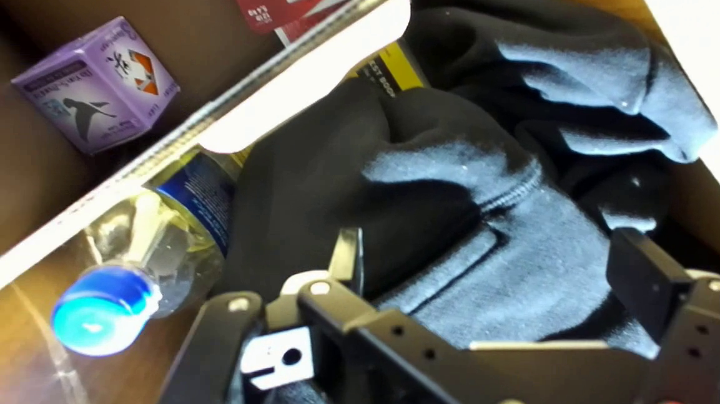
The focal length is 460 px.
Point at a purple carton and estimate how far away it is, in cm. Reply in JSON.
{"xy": [97, 85], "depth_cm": 29.7}
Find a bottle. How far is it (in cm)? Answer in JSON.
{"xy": [172, 250], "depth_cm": 22.0}
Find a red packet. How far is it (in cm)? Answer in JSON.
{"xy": [281, 0], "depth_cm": 33.9}
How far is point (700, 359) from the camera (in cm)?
8.5
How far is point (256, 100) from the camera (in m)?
0.17
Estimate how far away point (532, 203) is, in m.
0.21
